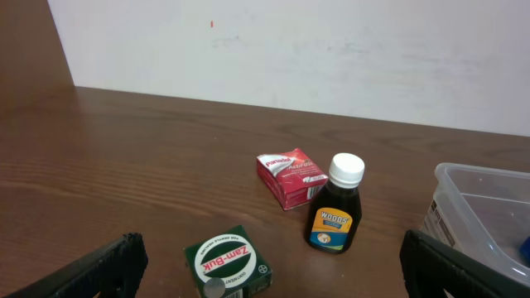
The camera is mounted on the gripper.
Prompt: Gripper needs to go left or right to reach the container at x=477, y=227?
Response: right

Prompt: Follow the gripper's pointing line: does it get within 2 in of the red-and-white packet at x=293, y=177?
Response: no

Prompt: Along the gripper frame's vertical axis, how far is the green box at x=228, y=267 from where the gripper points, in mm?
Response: down by 128 mm

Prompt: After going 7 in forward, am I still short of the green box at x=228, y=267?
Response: no

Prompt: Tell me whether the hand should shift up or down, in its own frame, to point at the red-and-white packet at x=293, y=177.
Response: down

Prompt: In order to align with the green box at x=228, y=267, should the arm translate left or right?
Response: left

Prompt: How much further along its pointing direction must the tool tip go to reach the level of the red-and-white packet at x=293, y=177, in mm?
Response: 222 mm

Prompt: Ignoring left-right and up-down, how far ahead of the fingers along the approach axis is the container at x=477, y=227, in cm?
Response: 8.5 cm

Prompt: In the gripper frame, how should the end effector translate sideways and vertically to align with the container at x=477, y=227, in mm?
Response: right by 160 mm / down by 69 mm

